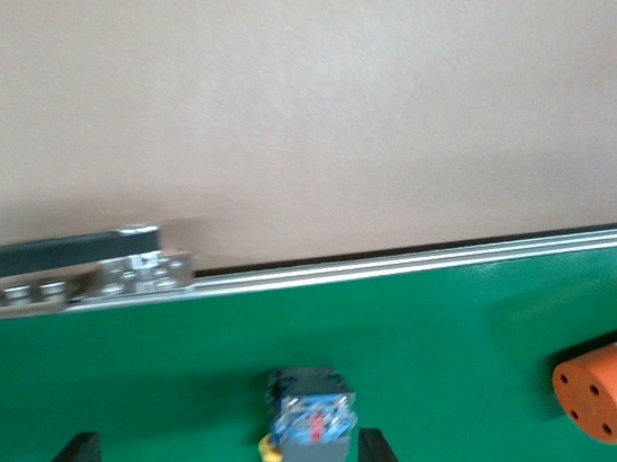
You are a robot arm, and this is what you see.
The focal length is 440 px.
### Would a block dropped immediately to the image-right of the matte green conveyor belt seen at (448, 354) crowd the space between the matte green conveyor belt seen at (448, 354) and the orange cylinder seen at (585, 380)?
Yes.

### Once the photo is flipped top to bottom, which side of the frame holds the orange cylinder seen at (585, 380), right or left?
Right.

